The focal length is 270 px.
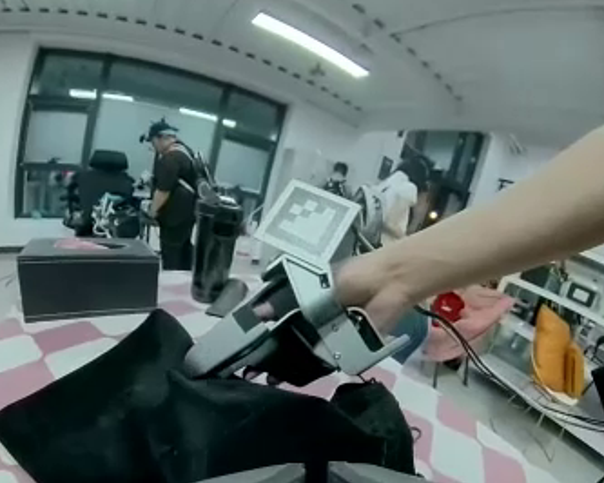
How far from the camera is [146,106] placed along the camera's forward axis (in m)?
3.413

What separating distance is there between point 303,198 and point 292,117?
4435 millimetres

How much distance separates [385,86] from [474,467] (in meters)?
4.018

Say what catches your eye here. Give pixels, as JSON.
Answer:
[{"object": "bag", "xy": [122, 422]}]

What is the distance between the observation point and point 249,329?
0.639ft

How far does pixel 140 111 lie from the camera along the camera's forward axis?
133.39 inches

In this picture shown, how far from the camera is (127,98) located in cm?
328.0

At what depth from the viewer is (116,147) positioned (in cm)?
329.5

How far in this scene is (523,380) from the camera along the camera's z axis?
5.483 feet

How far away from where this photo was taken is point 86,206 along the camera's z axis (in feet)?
6.841

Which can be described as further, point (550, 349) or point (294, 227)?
point (550, 349)

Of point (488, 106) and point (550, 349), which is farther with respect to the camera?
point (488, 106)

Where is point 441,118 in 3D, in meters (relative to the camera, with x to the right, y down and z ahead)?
(1.853, -1.779, 3.599)

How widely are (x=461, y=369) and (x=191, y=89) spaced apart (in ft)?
15.417

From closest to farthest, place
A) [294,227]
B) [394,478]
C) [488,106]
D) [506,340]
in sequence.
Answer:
[394,478] < [294,227] < [506,340] < [488,106]

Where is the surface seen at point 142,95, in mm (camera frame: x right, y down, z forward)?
(-2033, -1999, 3365)

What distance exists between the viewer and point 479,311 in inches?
77.39

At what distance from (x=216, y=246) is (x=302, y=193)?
0.983ft
